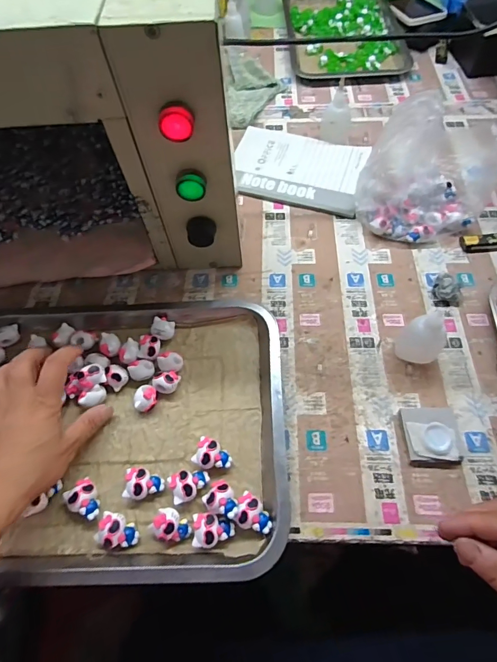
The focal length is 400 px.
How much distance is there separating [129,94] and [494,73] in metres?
0.62

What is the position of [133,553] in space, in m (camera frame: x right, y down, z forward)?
(-0.097, 0.188, 0.361)

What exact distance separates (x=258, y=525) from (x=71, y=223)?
0.42 meters

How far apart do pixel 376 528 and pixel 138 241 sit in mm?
407

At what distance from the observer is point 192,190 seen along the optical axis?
0.37 metres

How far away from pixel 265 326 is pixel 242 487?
16.1cm

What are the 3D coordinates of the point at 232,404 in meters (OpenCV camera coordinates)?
(-0.016, 0.074, 0.419)

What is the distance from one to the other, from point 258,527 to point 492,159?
1.576 ft

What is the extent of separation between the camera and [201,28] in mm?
258

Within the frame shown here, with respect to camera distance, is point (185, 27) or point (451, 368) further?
point (451, 368)

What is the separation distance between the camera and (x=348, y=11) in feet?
2.35

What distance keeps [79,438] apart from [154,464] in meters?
0.07

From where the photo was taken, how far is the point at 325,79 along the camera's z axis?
661 mm

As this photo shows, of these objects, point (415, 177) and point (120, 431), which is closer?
point (120, 431)

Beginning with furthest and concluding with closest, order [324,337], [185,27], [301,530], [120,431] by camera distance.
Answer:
[324,337]
[120,431]
[301,530]
[185,27]

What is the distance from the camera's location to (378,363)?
1.435ft

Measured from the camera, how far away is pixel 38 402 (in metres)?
0.36

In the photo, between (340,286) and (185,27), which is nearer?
(185,27)

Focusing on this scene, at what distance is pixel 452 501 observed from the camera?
0.37 meters

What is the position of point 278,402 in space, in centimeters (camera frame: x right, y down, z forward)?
(3.0, 6.8, 39.9)

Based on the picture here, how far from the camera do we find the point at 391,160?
1.599 ft

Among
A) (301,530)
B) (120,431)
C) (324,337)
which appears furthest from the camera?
(324,337)

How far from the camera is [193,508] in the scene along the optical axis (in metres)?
0.38
